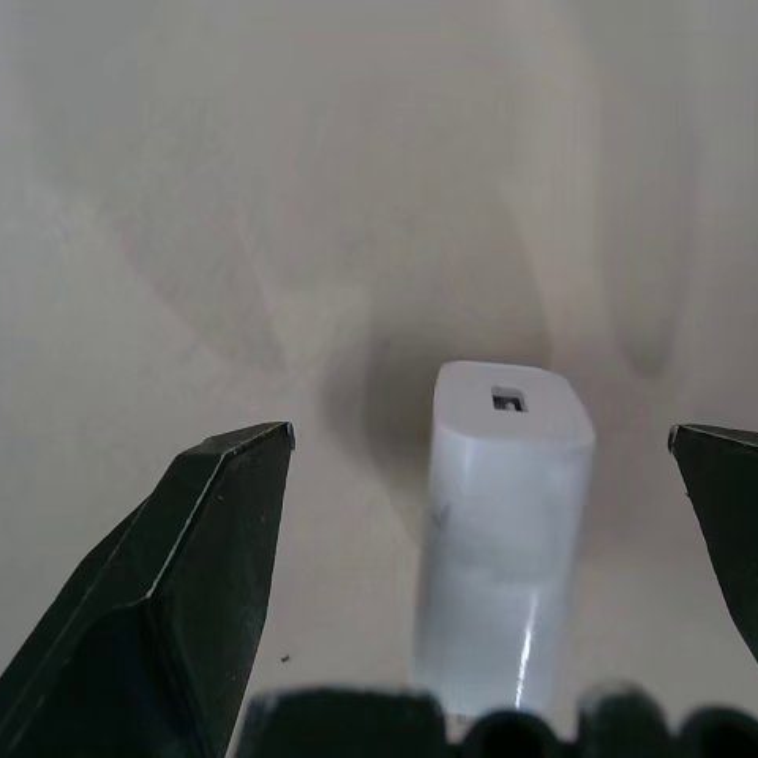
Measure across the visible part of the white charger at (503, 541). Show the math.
True span ≈ 2.1 cm
Endpoints: (426, 535), (576, 547)
Apparent span = √((576 - 426)² + (547 - 535)²) = 150 px
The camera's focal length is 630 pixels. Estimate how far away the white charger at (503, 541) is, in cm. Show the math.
Depth = focal length · true span / apparent span = 630 · 2.1 / 150 = 8.8 cm
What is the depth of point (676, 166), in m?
0.11
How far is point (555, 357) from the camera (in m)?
0.12
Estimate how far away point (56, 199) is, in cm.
11.2
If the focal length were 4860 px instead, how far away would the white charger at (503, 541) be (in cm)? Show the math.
Depth = focal length · true span / apparent span = 4860 · 2.1 / 150 = 68.0 cm
